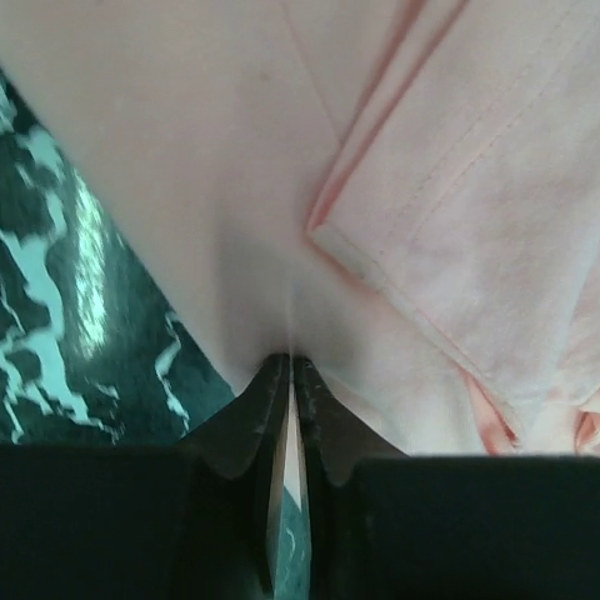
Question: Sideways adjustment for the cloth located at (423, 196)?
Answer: The left/right displacement of the cloth relative to the tool tip is 3.4 cm to the right.

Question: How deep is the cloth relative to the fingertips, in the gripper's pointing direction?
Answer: Along where the gripper points, the separation between its tips and the cloth is 1.7 cm.

